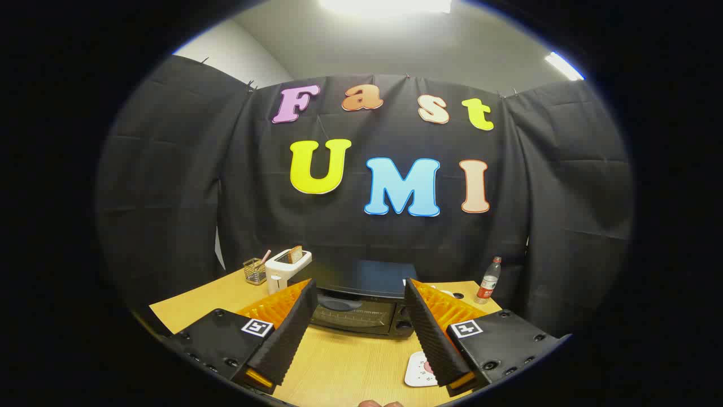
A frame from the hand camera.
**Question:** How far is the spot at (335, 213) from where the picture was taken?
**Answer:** That's 32.6 inches.

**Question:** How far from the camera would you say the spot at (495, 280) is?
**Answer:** Close to 19.7 inches.

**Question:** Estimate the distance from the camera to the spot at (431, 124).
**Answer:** I'd estimate 33.5 inches.

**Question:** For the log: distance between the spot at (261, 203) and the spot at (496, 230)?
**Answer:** Somewhere around 48.8 inches.

